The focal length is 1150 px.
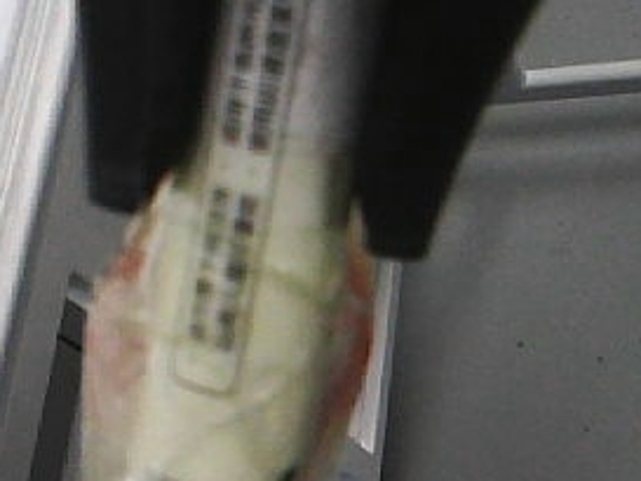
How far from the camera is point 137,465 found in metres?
0.098

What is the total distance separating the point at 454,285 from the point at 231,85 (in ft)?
3.630

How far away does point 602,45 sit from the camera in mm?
1242

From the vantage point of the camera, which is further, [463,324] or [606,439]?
[463,324]

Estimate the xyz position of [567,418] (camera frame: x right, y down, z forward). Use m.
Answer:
(0.226, 0.165, 1.088)

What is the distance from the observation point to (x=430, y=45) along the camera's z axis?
0.270ft

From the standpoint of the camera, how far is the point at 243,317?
0.092 metres

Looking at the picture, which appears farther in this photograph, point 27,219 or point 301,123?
point 27,219

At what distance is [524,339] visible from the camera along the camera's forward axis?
3.725 ft

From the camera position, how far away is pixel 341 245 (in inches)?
3.63

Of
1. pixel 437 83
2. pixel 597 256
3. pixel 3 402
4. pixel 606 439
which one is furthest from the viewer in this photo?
pixel 597 256

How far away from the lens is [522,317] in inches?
45.09

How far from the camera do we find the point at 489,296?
45.85 inches

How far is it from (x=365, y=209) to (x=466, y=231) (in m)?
1.123

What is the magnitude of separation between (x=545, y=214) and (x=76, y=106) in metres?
0.887

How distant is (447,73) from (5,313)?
245mm

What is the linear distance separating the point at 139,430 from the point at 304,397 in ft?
0.047

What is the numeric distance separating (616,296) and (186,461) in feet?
3.506

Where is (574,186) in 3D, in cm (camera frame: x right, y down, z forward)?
(25.1, -5.3, 118.7)

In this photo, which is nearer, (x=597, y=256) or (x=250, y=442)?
(x=250, y=442)

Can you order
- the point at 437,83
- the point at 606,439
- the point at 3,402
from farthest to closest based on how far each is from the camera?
the point at 606,439 > the point at 3,402 > the point at 437,83

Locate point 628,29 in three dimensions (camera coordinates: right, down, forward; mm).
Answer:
(313, -216, 1240)

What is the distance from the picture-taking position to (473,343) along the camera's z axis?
1.150 meters
